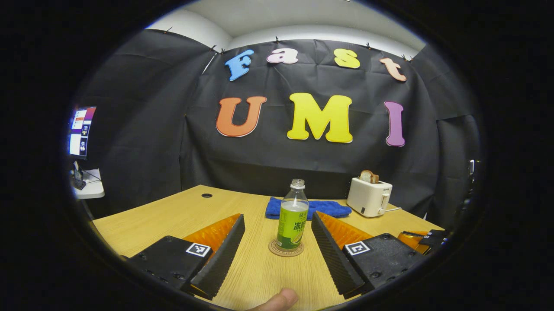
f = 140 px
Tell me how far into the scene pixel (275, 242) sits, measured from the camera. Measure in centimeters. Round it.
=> 28 centimeters.
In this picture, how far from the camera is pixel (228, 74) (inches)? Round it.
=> 30 inches.
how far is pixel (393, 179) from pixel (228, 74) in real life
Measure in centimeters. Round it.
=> 130 centimeters.
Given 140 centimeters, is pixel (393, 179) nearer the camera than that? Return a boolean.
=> True
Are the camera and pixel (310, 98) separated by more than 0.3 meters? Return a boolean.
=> True
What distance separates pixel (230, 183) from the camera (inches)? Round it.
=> 28 inches.
